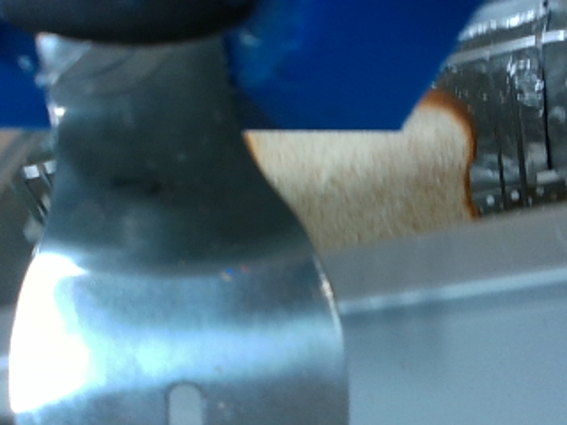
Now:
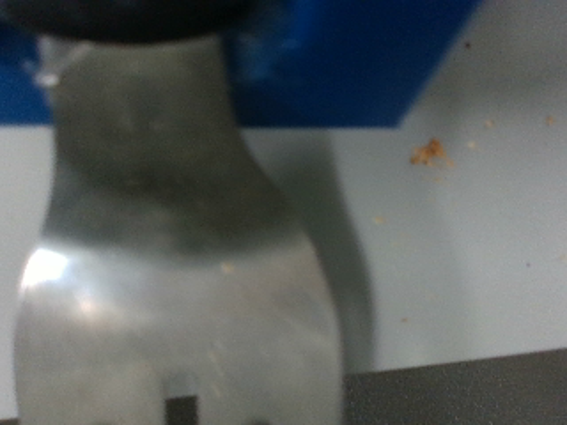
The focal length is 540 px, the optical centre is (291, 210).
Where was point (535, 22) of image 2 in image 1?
out of view
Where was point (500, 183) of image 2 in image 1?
out of view
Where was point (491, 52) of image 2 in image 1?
out of view
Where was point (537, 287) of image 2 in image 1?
out of view
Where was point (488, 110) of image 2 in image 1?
out of view
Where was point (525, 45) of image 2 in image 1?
out of view
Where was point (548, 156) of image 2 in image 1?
out of view
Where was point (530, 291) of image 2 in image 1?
out of view
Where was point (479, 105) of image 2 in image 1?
out of view
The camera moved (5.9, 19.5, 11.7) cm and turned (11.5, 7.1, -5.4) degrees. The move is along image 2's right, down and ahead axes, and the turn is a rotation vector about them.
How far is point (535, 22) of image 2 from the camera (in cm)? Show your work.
Match in image 1: out of view, so can't triangulate
Depth by eye ≈ 7.7 cm
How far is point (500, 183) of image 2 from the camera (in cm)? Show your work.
Match in image 1: out of view, so can't triangulate
Depth by eye ≈ 8.6 cm
